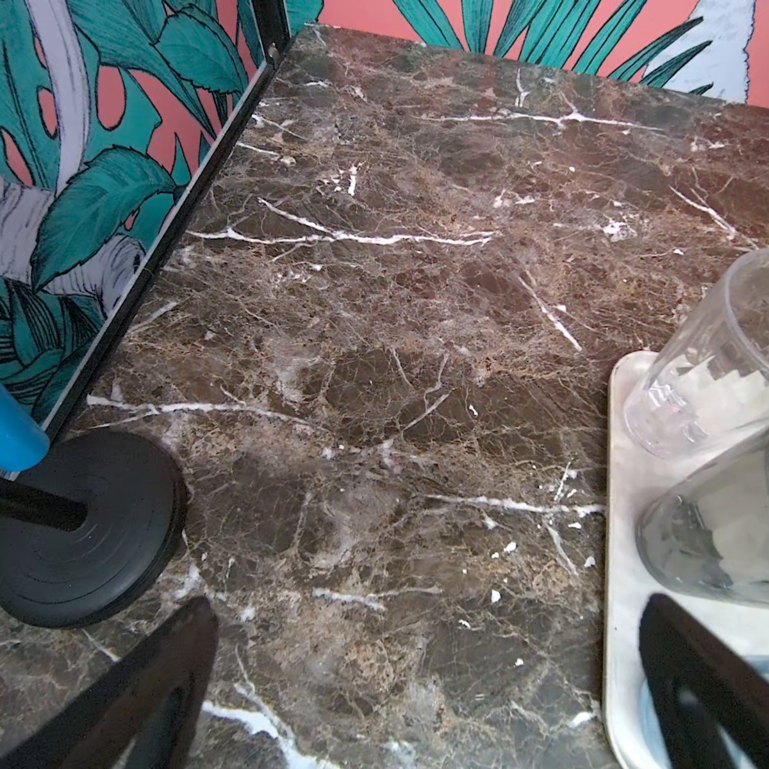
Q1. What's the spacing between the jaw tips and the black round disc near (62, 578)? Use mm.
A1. ~279 millimeters.

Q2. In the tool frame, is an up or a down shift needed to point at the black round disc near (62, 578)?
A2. Down.

